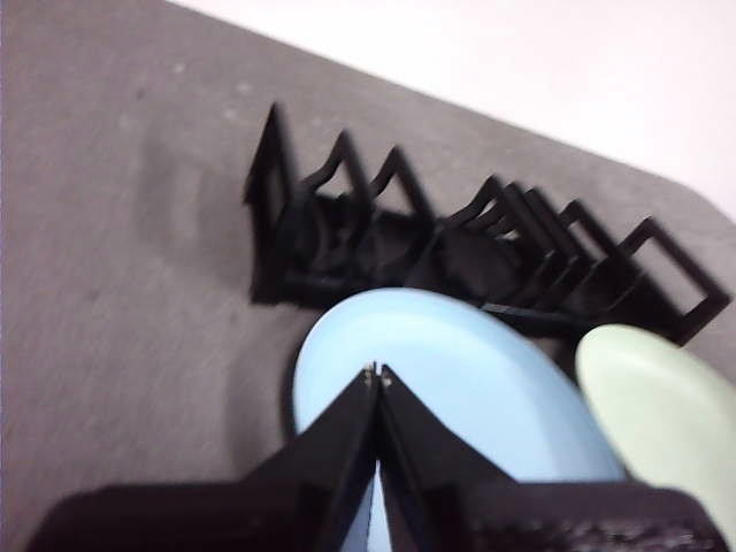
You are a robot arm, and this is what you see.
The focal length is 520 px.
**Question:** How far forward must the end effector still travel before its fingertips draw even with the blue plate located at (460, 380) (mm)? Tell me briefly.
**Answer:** About 185 millimeters along the axis.

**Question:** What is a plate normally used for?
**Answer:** It is normally used for holding or serving food.

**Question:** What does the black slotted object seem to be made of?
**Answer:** Probably plastic

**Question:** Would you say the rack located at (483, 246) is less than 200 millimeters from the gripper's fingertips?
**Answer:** no

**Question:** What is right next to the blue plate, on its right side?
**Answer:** A pale green plate is to the right of the blue plate.

